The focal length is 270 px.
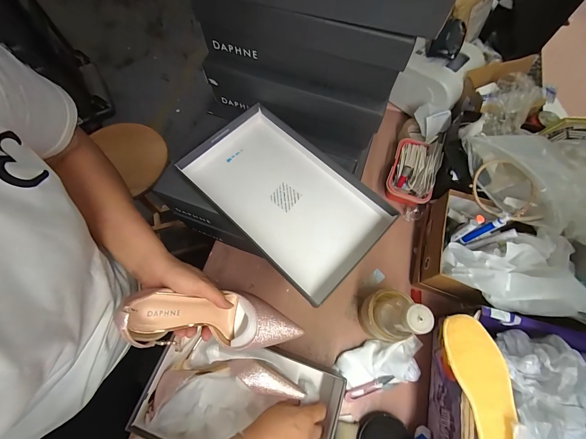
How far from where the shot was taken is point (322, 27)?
0.34 meters

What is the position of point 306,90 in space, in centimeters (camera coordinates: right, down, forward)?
(2.1, -20.0, 41.7)

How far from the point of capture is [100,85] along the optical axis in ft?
4.58

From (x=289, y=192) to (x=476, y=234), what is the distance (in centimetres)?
35.9

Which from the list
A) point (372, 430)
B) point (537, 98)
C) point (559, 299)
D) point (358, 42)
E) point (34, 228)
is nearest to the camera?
point (34, 228)

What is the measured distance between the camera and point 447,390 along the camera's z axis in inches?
17.45

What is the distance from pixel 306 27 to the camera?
13.60 inches

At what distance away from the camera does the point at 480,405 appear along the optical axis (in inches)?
14.60

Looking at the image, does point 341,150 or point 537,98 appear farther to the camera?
point 537,98

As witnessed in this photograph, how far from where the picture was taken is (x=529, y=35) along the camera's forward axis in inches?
31.39

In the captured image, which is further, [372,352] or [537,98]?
[537,98]

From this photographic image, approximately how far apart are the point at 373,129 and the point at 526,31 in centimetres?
79.2

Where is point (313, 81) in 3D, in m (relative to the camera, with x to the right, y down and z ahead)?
(0.033, -0.217, 0.425)

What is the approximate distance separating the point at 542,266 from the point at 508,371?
18.7 centimetres

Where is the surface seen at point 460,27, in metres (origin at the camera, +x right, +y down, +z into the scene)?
(0.379, -0.435, 0.611)

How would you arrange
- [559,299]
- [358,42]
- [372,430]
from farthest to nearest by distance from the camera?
[372,430] → [559,299] → [358,42]

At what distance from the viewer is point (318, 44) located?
0.36m

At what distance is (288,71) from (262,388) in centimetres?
50.3

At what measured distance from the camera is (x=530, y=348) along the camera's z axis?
0.39 meters

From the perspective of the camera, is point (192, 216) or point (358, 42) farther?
point (192, 216)

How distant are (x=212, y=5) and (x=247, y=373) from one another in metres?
0.54

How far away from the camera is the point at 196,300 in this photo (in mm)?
378
